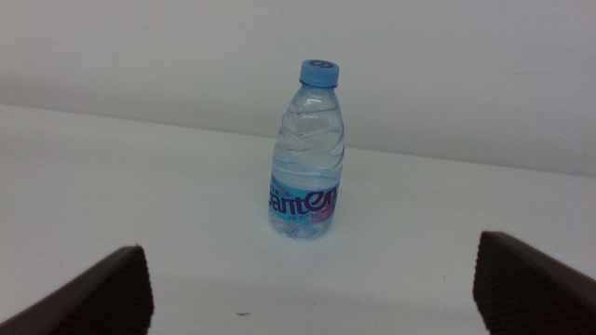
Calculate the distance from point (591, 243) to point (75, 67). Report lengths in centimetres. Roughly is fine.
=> 71 cm
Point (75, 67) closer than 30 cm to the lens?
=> no
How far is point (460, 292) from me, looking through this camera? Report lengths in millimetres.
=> 378 mm
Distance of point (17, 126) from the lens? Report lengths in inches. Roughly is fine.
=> 21 in
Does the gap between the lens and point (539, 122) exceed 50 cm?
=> yes
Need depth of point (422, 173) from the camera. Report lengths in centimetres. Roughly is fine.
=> 58 cm
